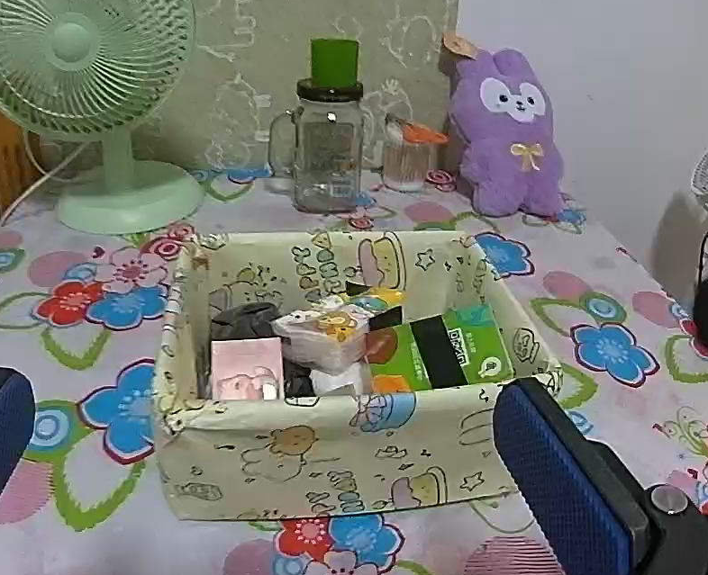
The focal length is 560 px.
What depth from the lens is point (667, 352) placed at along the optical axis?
43.6 centimetres

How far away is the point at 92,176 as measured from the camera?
1.962 ft

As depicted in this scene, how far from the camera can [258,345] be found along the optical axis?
0.308 meters

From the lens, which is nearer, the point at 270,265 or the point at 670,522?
the point at 670,522

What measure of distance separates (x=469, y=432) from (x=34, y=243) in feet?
1.547

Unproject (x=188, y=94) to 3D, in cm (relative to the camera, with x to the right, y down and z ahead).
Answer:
(-20.8, -24.6, 65.3)

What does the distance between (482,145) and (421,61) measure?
0.149 m

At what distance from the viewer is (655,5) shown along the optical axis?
0.680 meters

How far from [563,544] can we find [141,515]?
0.844 ft

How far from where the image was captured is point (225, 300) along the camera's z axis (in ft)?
1.205

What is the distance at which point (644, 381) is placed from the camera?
1.327ft

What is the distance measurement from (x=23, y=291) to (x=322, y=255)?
0.925 feet

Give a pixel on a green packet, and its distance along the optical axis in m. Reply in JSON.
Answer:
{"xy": [444, 350], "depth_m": 0.289}

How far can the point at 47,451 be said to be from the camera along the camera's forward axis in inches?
11.76

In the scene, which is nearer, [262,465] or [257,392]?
[262,465]

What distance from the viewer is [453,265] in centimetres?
38.5

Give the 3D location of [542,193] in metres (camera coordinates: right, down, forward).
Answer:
(0.230, -0.107, 0.636)

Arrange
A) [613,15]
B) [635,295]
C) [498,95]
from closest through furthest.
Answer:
[635,295] → [498,95] → [613,15]
